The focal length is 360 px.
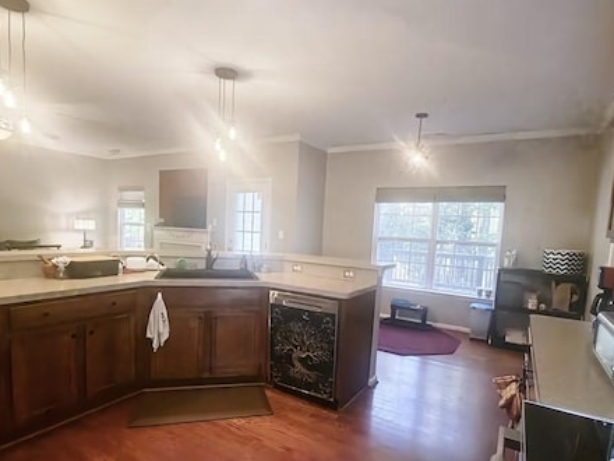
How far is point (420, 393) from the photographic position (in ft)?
9.80

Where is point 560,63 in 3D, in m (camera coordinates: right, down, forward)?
(1.82, -1.18, 2.75)

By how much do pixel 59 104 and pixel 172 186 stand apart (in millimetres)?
2425

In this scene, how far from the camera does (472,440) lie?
2.31 m

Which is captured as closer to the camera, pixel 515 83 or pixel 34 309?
pixel 34 309

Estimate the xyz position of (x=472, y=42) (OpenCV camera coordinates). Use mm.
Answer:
(1070, -1202, 2480)

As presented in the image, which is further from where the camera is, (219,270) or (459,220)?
(459,220)

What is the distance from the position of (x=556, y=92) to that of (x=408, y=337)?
299 cm

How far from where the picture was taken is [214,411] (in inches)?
97.7

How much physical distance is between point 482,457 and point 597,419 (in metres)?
1.52

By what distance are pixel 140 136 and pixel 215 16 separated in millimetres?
3963

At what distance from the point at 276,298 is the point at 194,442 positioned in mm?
1160

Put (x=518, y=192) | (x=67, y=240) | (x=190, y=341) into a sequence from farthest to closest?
(x=67, y=240), (x=518, y=192), (x=190, y=341)

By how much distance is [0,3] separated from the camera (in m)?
2.28

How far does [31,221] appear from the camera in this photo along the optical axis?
640 cm

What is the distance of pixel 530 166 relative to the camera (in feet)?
15.1

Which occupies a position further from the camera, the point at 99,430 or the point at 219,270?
the point at 219,270

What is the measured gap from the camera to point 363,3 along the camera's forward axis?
6.89ft

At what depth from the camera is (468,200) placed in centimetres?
495

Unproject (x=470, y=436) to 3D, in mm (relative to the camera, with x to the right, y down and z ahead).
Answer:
(1120, 1421, 2356)

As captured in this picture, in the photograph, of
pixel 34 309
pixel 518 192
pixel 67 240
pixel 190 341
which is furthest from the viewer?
pixel 67 240

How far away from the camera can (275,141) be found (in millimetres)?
5418

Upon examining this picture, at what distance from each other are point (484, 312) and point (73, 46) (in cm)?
508
